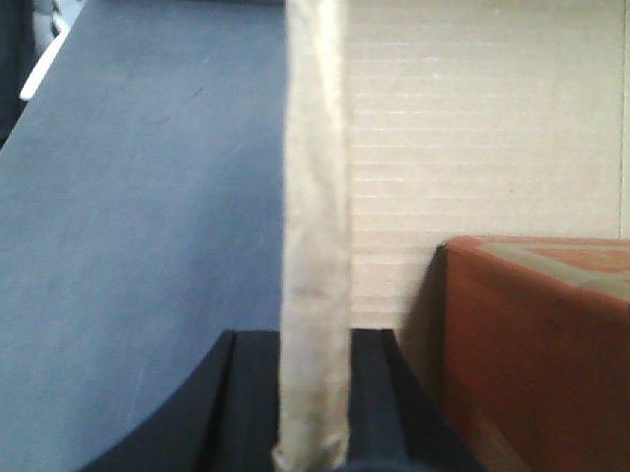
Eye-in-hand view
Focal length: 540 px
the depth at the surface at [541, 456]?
roughly 16.7 centimeters

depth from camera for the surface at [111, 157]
roughly 65.9 centimeters

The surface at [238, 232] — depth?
roughly 60.4 centimeters

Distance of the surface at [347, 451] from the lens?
roughly 7.3 centimeters

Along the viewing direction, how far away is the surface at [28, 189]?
roughly 62.6 centimeters

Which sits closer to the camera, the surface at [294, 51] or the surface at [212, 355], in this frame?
the surface at [294, 51]

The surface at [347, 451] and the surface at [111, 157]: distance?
roughly 65.4 centimeters

